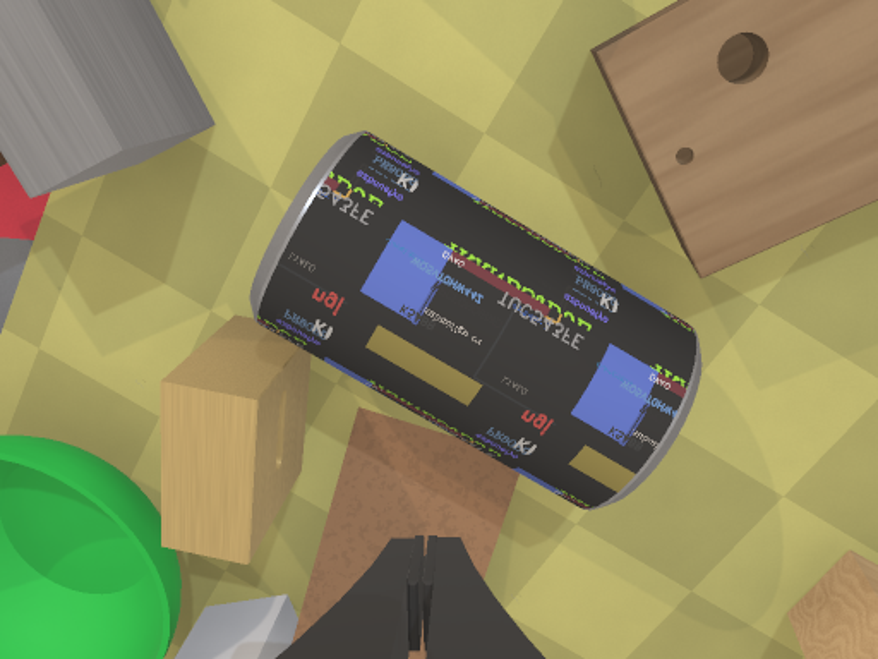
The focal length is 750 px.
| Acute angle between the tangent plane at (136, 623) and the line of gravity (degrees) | 41° |
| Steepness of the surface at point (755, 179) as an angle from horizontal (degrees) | 0° |
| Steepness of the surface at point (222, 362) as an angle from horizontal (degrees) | 90° |
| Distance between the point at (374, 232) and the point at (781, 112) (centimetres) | 11.1 centimeters |
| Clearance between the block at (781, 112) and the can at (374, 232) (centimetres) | 1.4 centimeters |
